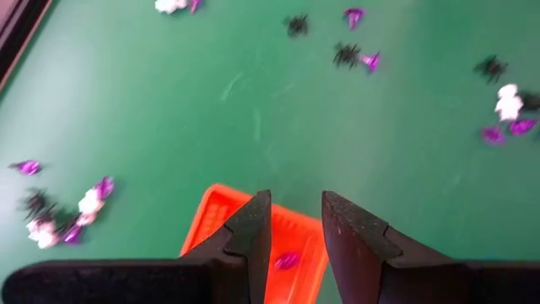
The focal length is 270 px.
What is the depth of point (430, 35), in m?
0.306
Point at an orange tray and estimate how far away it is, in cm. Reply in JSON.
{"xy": [293, 284], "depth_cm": 26.4}
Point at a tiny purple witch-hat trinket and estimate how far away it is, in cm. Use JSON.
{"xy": [351, 13], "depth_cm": 31.8}
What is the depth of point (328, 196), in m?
0.100
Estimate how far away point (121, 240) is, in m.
0.288
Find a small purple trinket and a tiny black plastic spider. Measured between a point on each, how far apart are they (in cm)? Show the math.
Small purple trinket: pixel (288, 260), depth ≈ 26.7 cm
Tiny black plastic spider: pixel (492, 67), depth ≈ 29.2 cm
Gap in the image plane ≈ 29.7 cm
Depth gap = 29.2 - 26.7 = 2.5 cm
Distance = √(gap in the image plane² + depth gap²) = √(29.7² + 2.5²) = 29.8 cm
